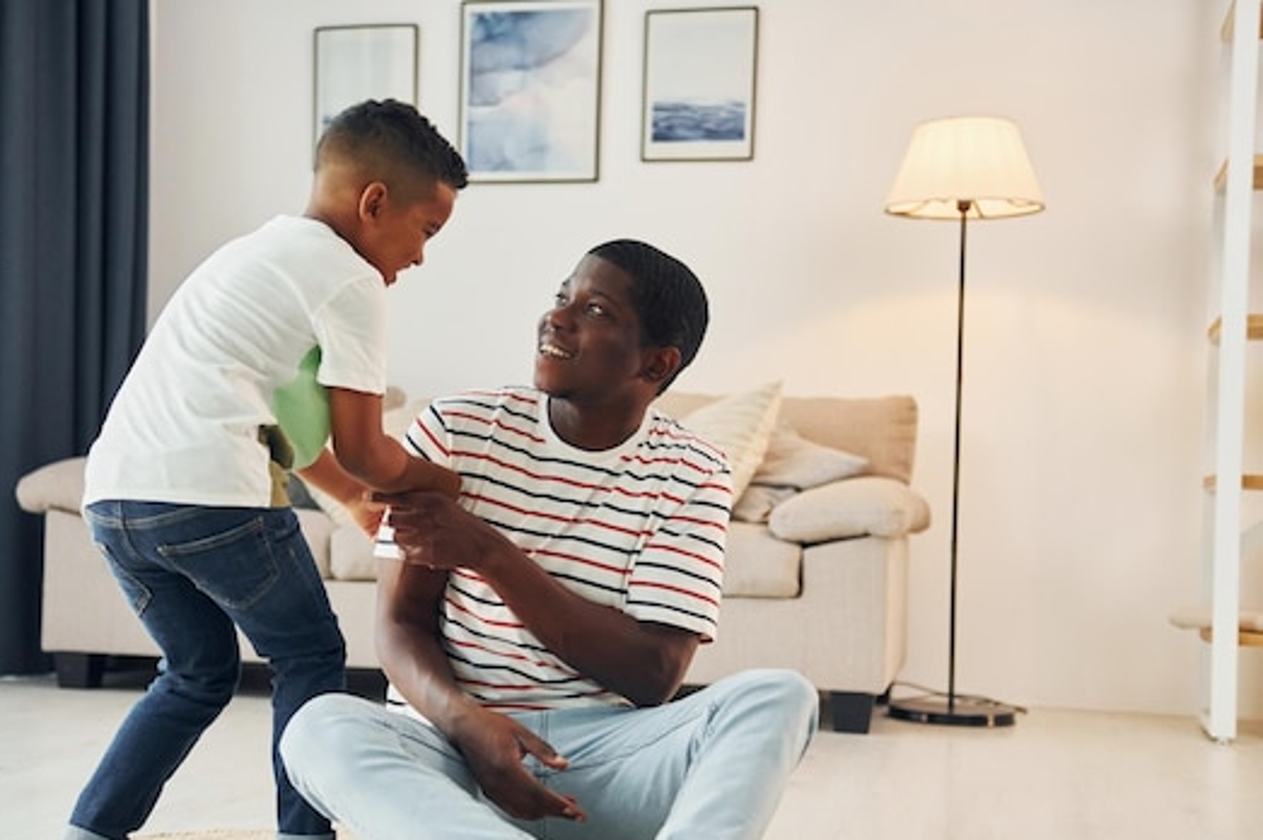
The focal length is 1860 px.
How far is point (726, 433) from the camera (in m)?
4.234
